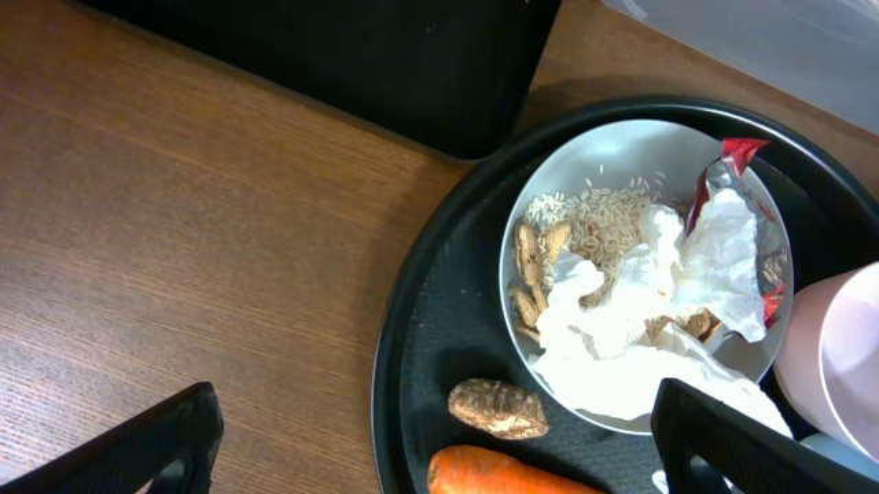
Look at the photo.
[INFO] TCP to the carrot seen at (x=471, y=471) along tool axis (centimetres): 10
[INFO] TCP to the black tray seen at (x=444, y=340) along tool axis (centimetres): 14
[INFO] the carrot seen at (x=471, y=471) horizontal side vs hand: right
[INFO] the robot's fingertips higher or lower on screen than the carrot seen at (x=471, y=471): higher
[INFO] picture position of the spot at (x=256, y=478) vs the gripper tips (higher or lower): lower
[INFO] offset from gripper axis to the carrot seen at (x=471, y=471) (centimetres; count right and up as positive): 2, -15
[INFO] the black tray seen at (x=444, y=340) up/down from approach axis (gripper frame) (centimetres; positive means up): -9
